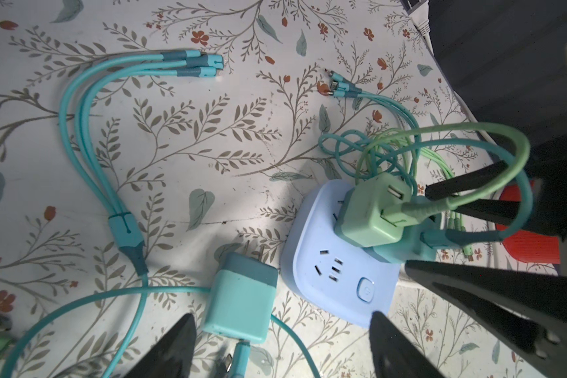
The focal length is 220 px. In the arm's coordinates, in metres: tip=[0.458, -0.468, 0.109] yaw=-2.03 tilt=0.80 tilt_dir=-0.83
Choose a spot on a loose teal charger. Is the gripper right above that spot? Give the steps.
Loose teal charger: pixel (239, 301)
Spot straight below the gripper: (250, 305)
Gap right in the picture ≈ -0.007 m
Gap up in the picture ≈ 0.002 m
Picture right, in the arm's axes = (cos(yaw), sin(yaw)) = (cos(-2.03), sin(-2.03)) = (-0.443, -0.896)
Picture up, in the arm's axes = (-sin(yaw), cos(yaw)) = (0.896, -0.443)
Move = gap right * picture right + gap up * picture up = -0.007 * (-0.443, -0.896) + 0.002 * (0.896, -0.443) = (0.005, 0.005) m
New position = tip + move = (0.458, -0.468) + (0.005, 0.005) = (0.463, -0.463) m
Length of the move = sqrt(0.005^2 + 0.005^2) = 0.007 m
Lined up (within 0.02 m)? 0.007 < 0.02, so yes
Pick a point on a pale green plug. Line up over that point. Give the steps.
Pale green plug: pixel (368, 212)
Spot straight below the gripper: (250, 305)
Gap right in the picture ≈ 0.065 m
Gap up in the picture ≈ 0.052 m
Picture right, in the arm's axes = (cos(yaw), sin(yaw)) = (cos(-2.03), sin(-2.03)) = (-0.443, -0.896)
Picture up, in the arm's axes = (-sin(yaw), cos(yaw)) = (0.896, -0.443)
Move = gap right * picture right + gap up * picture up = 0.065 * (-0.443, -0.896) + 0.052 * (0.896, -0.443) = (0.018, -0.081) m
New position = tip + move = (0.458, -0.468) + (0.018, -0.081) = (0.476, -0.549) m
Length of the move = sqrt(0.018^2 + (-0.081)^2) = 0.083 m
Lined up to begin with (within 0.02 m)? 0.083 >= 0.02, so no
